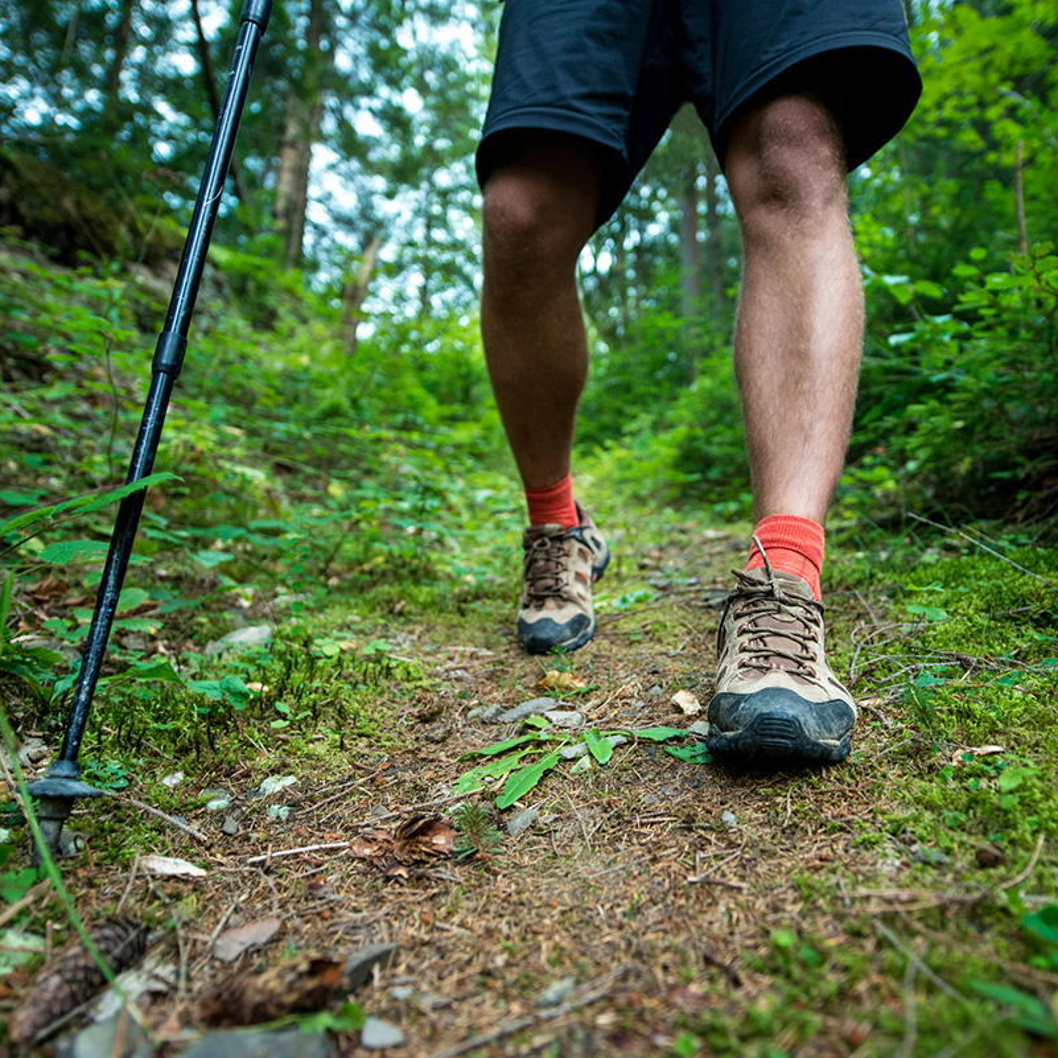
The brown hiking boot near 777,675 and the spot at pixel 547,322 differ in depth, and the closer of them is the brown hiking boot near 777,675.
The camera depth at the spot at pixel 799,522 is 713 mm.
The range from the camera to the spot at pixel 559,217 is 845 mm.
The depth of the spot at pixel 793,580 is 683 mm.
